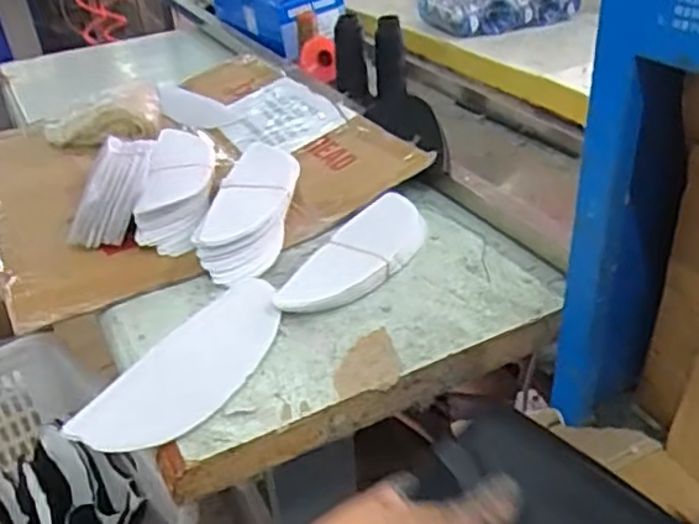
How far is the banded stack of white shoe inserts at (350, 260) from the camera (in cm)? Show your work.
Endpoints: (282, 311), (415, 205)
True size ≈ 17.0 cm
Apparent size = √((415 - 282)² + (311 - 205)²) = 170 px
Focal length ≈ 720 px
Distance = focal length × true size / apparent size = 720 × 17.0 / 170 = 72.0 cm
